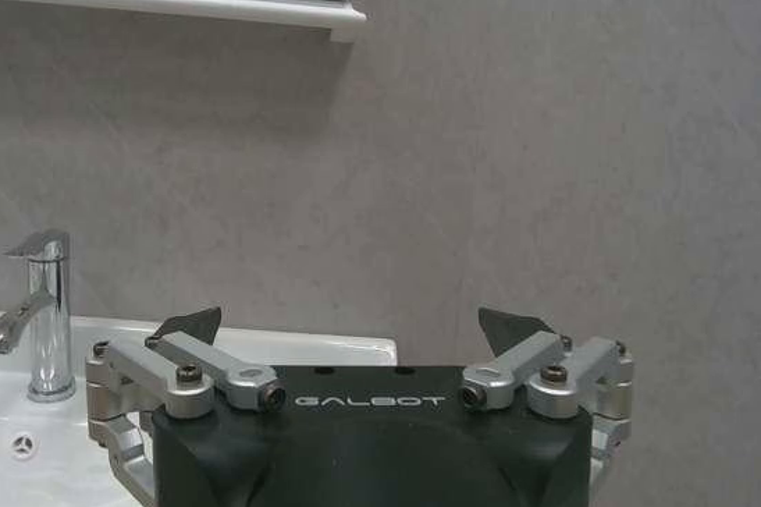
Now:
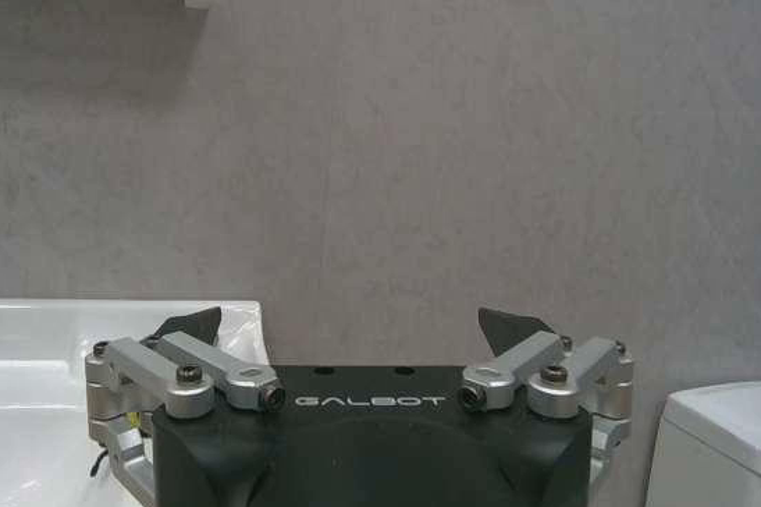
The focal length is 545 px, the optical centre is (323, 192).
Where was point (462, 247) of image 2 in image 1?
[617, 293]
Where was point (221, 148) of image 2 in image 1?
[361, 183]
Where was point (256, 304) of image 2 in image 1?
[390, 342]
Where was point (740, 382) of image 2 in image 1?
out of view
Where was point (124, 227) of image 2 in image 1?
[264, 259]
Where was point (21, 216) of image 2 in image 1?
[171, 245]
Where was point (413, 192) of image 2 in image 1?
[563, 232]
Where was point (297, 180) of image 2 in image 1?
[437, 216]
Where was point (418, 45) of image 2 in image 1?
[573, 74]
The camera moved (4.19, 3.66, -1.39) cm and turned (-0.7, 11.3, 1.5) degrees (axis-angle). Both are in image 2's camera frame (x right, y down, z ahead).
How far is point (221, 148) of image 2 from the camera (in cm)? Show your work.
Same point in image 1: (361, 183)
Lens distortion: small
With the camera's turn undone = (361, 183) rotated by (0.7, -11.3, -1.5) degrees = (253, 177)
Shift in x = 253 − 221 = 32 px
Pixels from centre = 253 − 323 = -70 px
Depth = (focal length × move right − pixels from centre × move ahead) / shift = (545 × 4.19 − (-70) × (-1.39)) / 32 = (2283.55 − 97.3) / 32 = 2186.25 / 32 = 68.3 cm
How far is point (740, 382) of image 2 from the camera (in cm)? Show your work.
Same point in image 1: out of view, so can't triangulate
Depth by eye ≈ 92.8 cm
